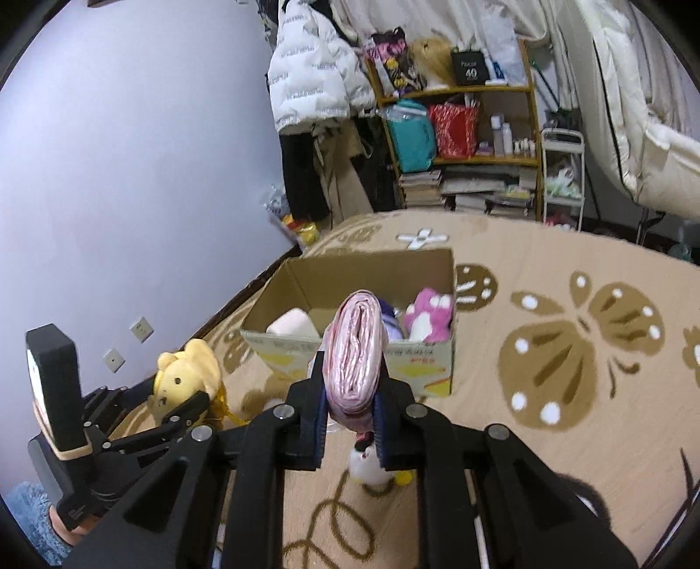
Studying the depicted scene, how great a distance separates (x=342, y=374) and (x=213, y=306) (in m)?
1.307

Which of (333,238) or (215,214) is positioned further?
(215,214)

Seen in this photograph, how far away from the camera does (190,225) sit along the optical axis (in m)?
1.042

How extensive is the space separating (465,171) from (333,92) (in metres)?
0.678

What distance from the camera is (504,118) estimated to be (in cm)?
92.4

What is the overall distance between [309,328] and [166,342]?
3.496ft

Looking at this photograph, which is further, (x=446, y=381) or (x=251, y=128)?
(x=251, y=128)

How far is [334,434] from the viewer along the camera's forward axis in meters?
0.284

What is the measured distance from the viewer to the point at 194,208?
1.034m

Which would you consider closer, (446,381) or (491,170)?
(446,381)

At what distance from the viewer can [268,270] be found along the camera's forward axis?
4.717 ft

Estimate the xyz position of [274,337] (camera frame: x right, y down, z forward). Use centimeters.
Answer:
(-8.1, 5.1, 28.1)

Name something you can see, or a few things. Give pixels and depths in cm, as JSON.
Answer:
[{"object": "wooden shelf", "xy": [455, 91], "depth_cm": 82.1}, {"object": "white puffer jacket", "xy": [306, 66], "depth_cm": 74.6}, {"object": "tan rug", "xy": [547, 272], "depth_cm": 37.5}, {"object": "pink plush", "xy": [427, 315], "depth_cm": 32.7}, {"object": "cardboard box", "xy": [431, 372], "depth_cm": 25.4}]

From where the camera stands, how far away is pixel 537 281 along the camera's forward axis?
0.367 meters

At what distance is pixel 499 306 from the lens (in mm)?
356

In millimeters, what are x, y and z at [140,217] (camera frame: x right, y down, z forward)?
(-868, -304, 844)

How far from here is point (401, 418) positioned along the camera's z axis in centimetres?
7.5

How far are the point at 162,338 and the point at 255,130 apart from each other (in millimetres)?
1120
